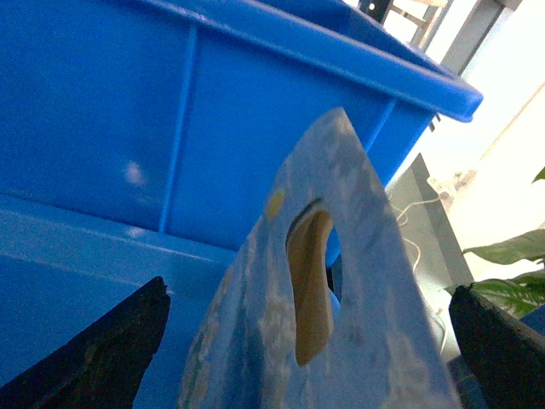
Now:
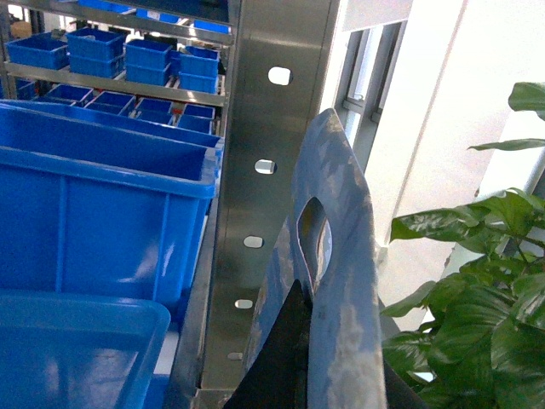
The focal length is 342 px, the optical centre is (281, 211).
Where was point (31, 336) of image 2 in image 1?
hidden
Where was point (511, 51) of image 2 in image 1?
out of view
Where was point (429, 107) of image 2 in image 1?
out of view
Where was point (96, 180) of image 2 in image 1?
[260, 47]
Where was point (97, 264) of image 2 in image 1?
[228, 203]
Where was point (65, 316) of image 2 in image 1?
[175, 277]
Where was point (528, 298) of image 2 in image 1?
out of view
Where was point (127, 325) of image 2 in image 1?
hidden
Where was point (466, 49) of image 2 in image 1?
out of view
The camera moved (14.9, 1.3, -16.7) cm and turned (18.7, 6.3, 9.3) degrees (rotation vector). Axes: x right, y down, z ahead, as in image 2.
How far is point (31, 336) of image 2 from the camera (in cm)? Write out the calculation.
Match in image 1: hidden, so can't triangulate
Depth by eye: about 33.9 cm
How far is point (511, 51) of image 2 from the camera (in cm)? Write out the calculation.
Match in image 1: out of view, so can't triangulate
Depth by eye: about 109.3 cm
